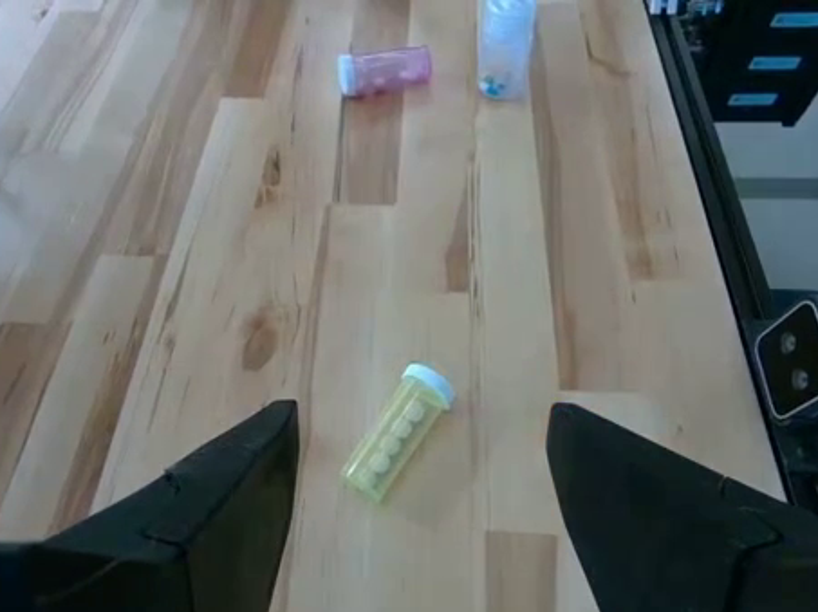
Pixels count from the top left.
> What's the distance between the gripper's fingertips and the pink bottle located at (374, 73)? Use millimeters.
351 millimeters.
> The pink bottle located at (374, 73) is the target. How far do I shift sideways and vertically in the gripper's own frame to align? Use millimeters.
16 millimeters left, 84 millimeters up.
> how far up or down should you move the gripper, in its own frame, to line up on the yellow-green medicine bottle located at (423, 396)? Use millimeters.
75 millimeters down.
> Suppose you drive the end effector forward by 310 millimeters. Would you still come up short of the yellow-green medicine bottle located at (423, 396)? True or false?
False.
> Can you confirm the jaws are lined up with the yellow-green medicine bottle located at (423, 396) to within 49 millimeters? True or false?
False.
